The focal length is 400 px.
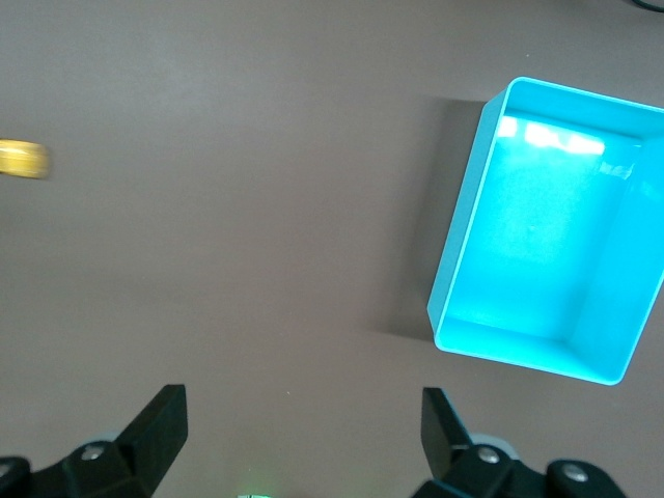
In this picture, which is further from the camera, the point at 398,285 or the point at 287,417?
the point at 287,417

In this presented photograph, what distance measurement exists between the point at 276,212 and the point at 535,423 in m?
0.514

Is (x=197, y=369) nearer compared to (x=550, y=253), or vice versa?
(x=550, y=253)

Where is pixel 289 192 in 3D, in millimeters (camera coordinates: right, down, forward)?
(-61, -80, 551)

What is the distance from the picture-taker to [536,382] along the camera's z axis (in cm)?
60.6

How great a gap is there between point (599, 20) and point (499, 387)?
51.6 centimetres

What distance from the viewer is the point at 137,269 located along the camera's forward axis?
578 millimetres

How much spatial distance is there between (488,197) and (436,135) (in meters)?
0.111

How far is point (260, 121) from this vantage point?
53.2 centimetres

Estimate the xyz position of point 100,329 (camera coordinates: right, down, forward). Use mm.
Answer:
(-352, 118, 599)

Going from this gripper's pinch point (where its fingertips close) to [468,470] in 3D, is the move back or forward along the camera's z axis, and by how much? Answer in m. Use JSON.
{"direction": "back", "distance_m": 0.066}

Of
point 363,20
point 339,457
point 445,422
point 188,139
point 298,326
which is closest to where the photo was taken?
point 445,422

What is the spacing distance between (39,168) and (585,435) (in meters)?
0.899

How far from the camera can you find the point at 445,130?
0.530 meters

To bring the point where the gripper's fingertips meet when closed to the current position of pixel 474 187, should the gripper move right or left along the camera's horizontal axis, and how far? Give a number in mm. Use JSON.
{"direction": "right", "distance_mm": 164}

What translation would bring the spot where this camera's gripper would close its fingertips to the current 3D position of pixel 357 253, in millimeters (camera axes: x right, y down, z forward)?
(43, -56, 404)

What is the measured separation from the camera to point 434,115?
527 millimetres

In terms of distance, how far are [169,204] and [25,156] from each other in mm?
200

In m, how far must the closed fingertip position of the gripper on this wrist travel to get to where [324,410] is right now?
0.495

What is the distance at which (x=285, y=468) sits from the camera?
2.117 feet

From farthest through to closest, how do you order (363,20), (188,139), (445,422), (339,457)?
(339,457) → (188,139) → (363,20) → (445,422)

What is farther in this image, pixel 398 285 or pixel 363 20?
pixel 398 285

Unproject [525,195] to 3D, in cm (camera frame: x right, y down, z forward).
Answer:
(26.0, -7.5, 54.4)

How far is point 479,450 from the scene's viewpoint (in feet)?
0.348

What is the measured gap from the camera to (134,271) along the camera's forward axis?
0.579 meters

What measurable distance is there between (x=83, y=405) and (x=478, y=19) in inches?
31.40

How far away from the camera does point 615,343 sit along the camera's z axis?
48.8 centimetres
